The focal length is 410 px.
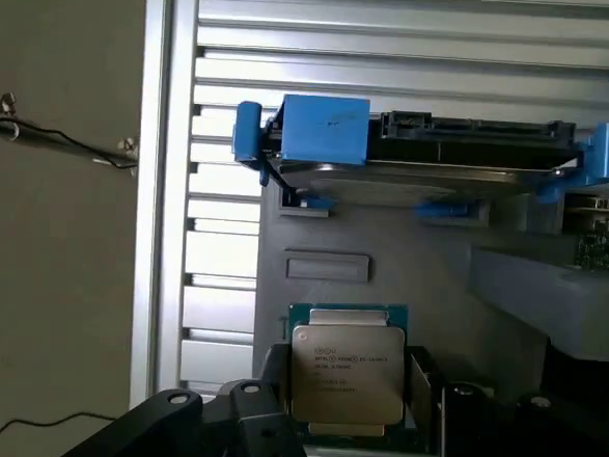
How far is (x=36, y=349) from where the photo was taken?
1170mm

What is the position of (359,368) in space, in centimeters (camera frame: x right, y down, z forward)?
(1.8, 4.7, 13.5)

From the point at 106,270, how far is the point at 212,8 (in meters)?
1.023

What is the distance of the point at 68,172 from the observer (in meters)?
1.144

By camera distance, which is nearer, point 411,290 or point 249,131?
point 249,131

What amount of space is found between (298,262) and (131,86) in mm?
1051

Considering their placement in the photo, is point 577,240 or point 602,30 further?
point 602,30

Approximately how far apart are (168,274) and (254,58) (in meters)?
0.161

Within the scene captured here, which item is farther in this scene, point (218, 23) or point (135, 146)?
point (135, 146)

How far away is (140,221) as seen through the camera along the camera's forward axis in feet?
0.939

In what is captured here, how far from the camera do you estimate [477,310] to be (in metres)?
0.267

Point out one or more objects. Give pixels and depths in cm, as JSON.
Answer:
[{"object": "grey holder", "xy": [440, 258], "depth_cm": 26.8}, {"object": "cpu", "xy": [348, 367], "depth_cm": 13.5}]

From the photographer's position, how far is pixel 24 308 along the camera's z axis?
1171 mm

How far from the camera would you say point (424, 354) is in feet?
0.437

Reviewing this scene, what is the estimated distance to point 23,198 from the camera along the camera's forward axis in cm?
116.2

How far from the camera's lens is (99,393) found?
1.153m

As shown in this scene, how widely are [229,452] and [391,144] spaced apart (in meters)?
0.096

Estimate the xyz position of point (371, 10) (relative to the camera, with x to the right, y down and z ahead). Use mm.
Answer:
(45, -145, 274)
